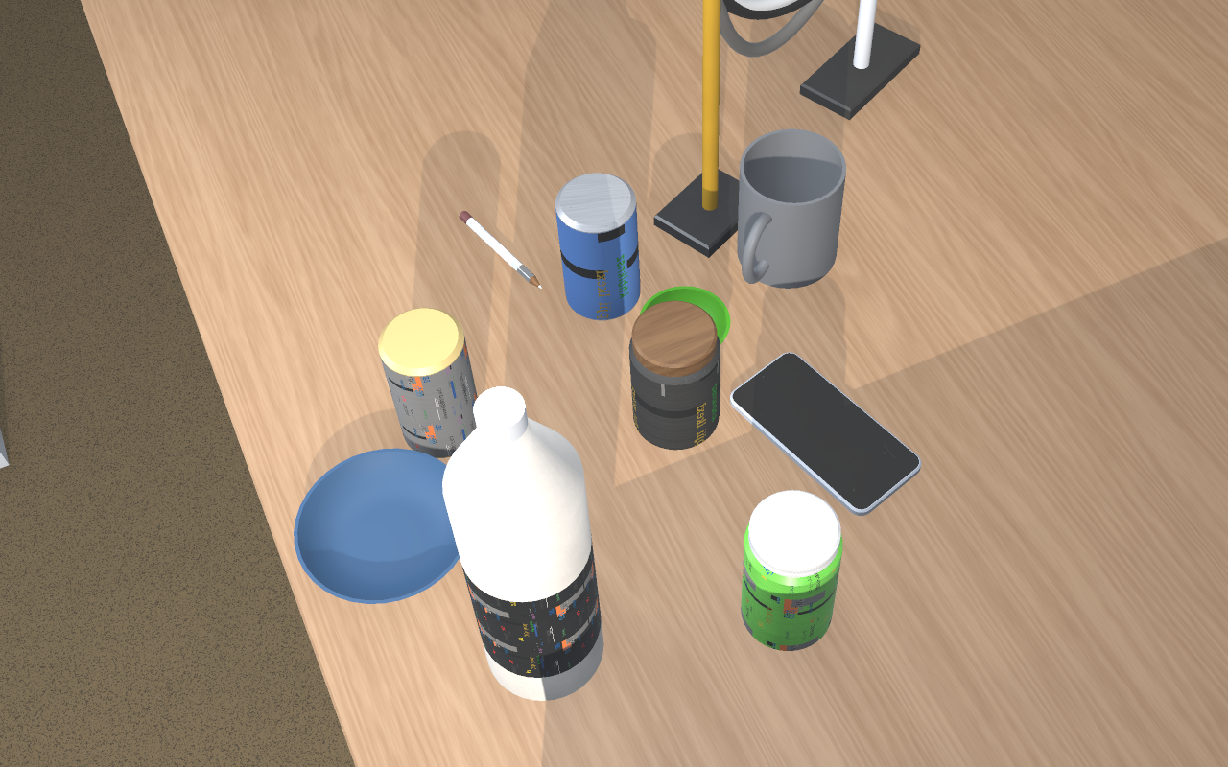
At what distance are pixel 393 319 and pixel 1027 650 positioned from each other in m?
0.54

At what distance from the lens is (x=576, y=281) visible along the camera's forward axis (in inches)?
48.71

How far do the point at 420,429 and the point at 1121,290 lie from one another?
61.1cm

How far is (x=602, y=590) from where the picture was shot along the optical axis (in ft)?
3.68

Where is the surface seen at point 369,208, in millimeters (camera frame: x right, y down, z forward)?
(-227, -163, 1365)

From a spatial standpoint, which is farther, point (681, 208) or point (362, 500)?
point (681, 208)

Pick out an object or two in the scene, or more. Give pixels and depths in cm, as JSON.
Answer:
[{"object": "mug", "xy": [787, 228], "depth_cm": 122.3}, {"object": "can", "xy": [599, 245], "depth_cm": 119.0}]

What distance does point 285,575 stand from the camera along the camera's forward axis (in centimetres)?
207.6

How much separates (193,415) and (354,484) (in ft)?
3.80

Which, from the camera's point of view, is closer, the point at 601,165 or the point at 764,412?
the point at 764,412

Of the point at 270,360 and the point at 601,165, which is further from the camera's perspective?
the point at 601,165

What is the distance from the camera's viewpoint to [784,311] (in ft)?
4.17

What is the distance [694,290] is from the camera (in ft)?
4.13

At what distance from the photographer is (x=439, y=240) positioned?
1.34m

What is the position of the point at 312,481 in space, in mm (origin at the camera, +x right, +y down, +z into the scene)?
(-245, 80, 1191)

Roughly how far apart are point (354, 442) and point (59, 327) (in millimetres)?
1342

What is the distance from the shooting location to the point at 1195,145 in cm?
136.3

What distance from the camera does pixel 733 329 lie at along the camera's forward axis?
4.142ft
